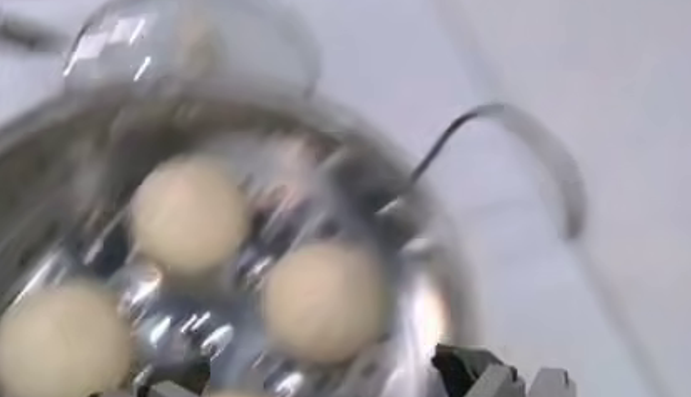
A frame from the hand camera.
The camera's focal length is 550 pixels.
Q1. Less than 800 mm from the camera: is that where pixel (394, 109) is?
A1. yes

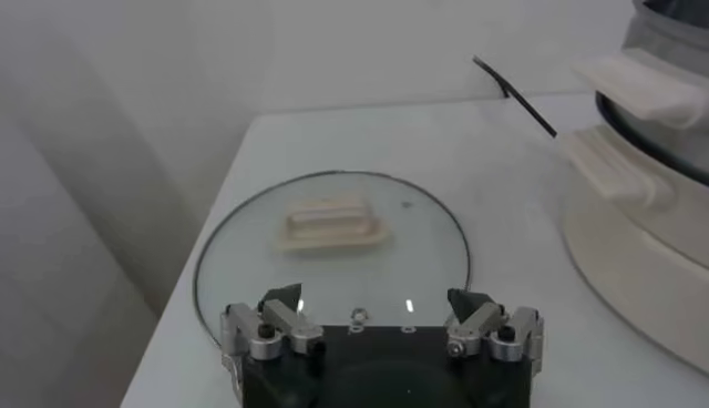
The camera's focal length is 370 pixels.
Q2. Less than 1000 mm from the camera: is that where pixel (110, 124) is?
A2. yes

